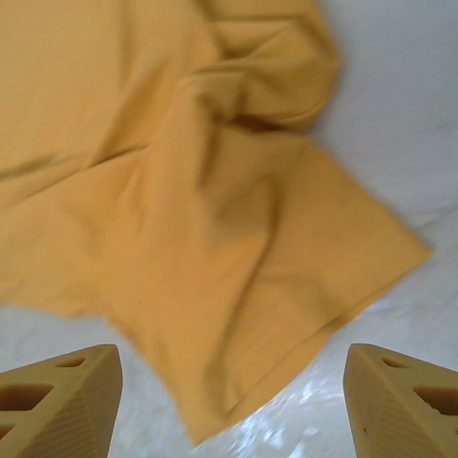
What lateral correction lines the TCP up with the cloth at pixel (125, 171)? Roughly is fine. 0.07 m to the left
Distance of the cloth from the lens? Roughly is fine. Approximately 0.25 m
